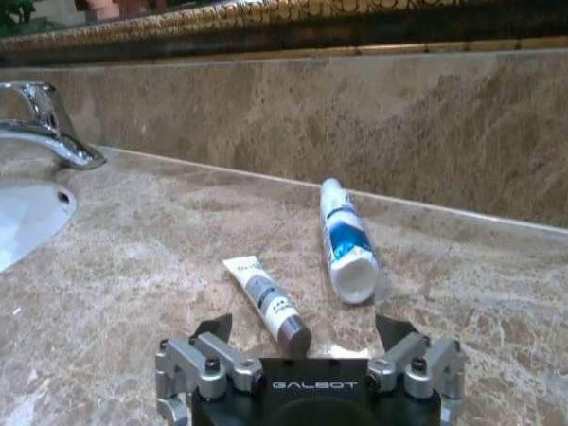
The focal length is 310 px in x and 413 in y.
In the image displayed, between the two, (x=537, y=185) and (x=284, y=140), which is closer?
(x=537, y=185)

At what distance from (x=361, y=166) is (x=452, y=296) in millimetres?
166

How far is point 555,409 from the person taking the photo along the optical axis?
0.173 m

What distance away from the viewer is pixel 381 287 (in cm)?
26.4

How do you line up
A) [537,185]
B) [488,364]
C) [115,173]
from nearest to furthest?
[488,364] < [537,185] < [115,173]

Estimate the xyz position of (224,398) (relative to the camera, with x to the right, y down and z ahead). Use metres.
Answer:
(-0.022, 0.052, 0.115)

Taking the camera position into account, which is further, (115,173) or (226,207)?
(115,173)

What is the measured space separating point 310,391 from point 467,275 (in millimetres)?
205

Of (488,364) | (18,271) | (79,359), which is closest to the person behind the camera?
(488,364)

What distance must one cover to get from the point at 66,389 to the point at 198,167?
335mm

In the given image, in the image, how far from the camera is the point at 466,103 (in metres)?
0.300

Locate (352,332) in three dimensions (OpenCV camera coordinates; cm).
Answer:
(5.2, 6.8, 23.2)

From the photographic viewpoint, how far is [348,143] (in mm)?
375

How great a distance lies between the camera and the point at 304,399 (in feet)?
0.369

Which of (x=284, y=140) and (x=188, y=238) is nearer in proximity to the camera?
(x=188, y=238)

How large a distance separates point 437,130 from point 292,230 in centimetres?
17.2

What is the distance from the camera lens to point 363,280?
0.240 meters

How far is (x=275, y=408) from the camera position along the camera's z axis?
0.110m

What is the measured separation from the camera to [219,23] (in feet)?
1.354

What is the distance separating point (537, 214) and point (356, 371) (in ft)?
0.903

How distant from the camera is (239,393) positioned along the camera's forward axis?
0.117 metres

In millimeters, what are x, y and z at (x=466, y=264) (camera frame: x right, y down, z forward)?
(163, 35, 271)

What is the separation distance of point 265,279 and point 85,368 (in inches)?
5.68
